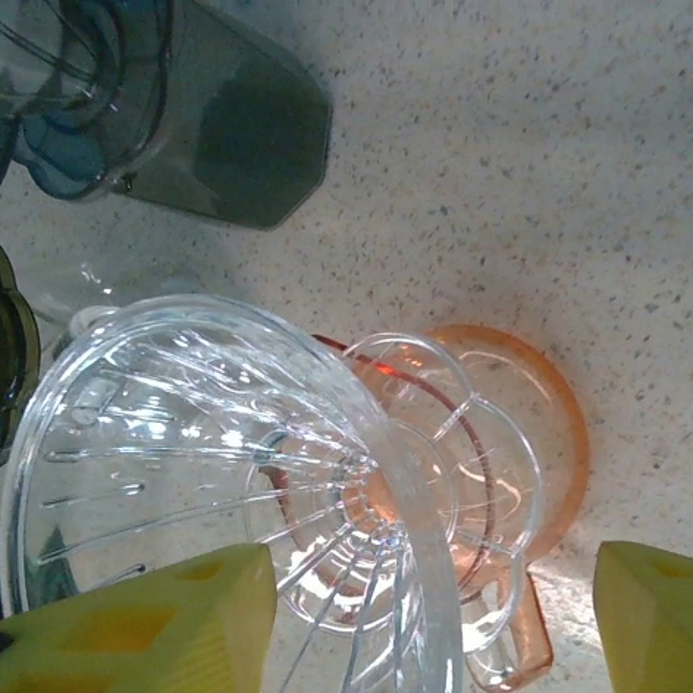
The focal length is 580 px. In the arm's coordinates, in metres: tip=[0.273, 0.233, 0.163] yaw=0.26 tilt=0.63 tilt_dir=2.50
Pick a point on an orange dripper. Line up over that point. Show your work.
Orange dripper: at (548, 441)
Going straight down, the gripper lands at: (588, 448)
Gap right in the image: about -0.016 m
Gap up in the image: about 0.003 m
Image right, in the arm's axes = (cos(yaw), sin(yaw)) = (cos(0.26), sin(0.26)) = (0.966, 0.257)
Image up, in the arm's axes = (-sin(yaw), cos(yaw)) = (-0.257, 0.966)
Move = gap right * image right + gap up * image up = -0.016 * (0.966, 0.257) + 0.003 * (-0.257, 0.966) = (-0.016, -0.001) m
Target = tip + move = (0.273, 0.233) + (-0.016, -0.001) = (0.257, 0.232) m
Distance to move = sqrt((-0.016)^2 + (-0.001)^2) = 0.016 m
Lined up already (within 0.02 m)? 0.016 < 0.02, so yes
